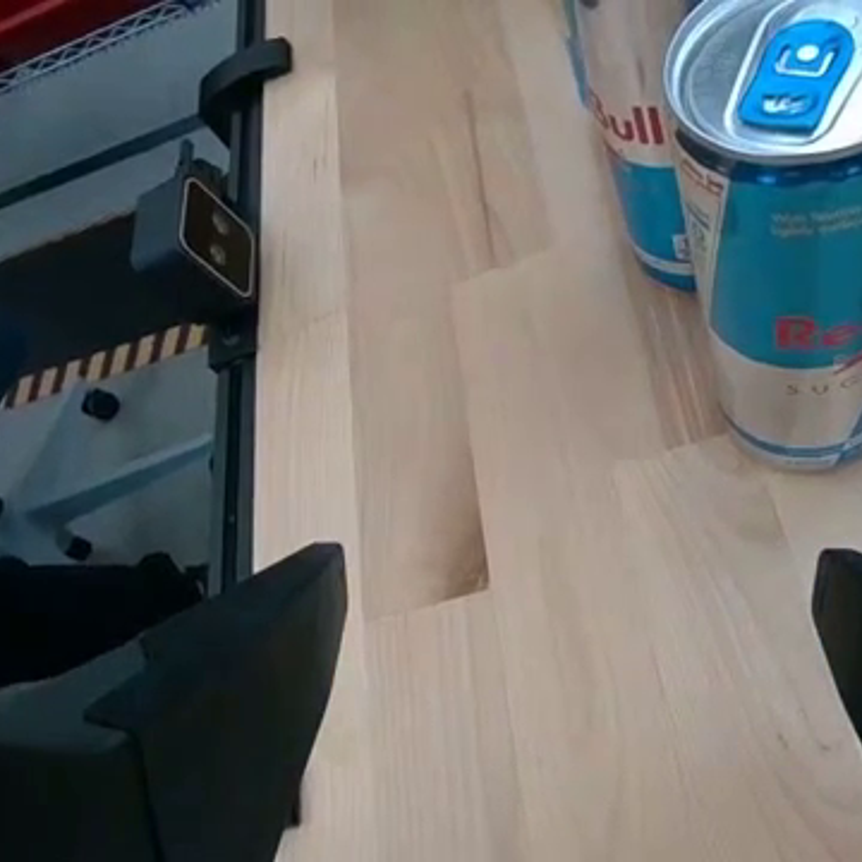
Which horizontal direction, as seen in the wrist camera image, should the blue can seen at (x=812, y=85) be moved so it's aligned with the gripper?
Options: left | right

left

To decrease the distance from the blue can seen at (x=812, y=85), which vertical direction in the image should the gripper take?
Options: up | down

up

